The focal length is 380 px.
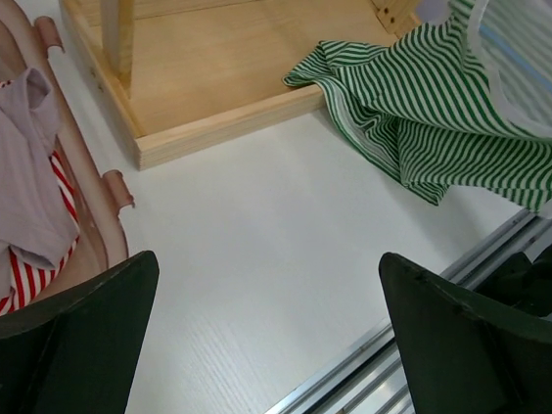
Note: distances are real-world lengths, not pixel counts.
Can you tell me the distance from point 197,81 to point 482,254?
0.508 metres

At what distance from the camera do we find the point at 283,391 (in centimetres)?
42.1

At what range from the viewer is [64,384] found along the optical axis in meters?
0.082

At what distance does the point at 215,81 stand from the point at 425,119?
0.294m

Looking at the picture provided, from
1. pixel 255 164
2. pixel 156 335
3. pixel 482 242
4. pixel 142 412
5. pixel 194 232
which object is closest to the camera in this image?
pixel 142 412

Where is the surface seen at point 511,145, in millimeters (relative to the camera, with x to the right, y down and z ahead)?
(283, -74, 456)

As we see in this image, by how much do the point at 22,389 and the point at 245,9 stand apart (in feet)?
2.175

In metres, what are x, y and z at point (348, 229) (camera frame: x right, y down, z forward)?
(0.102, 0.032, 0.533)

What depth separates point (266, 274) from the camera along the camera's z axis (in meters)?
0.467

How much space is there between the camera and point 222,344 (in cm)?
41.9

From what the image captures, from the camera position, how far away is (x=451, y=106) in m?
0.466

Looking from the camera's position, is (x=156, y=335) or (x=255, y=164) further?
(x=255, y=164)

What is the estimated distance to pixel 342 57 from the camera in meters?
0.583

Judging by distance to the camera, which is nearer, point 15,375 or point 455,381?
point 15,375

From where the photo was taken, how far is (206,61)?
560 mm

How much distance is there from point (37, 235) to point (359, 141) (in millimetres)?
449

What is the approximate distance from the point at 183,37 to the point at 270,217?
0.299 metres

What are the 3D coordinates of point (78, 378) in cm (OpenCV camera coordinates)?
(-4.7, 4.1, 8.9)

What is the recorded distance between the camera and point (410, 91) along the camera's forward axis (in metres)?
0.506

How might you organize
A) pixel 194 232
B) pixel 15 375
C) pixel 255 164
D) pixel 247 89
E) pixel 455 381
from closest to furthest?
pixel 15 375 < pixel 455 381 < pixel 194 232 < pixel 255 164 < pixel 247 89

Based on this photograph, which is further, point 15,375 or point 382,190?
point 382,190

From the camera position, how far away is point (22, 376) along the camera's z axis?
2.72 inches

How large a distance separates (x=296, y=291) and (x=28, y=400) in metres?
0.412
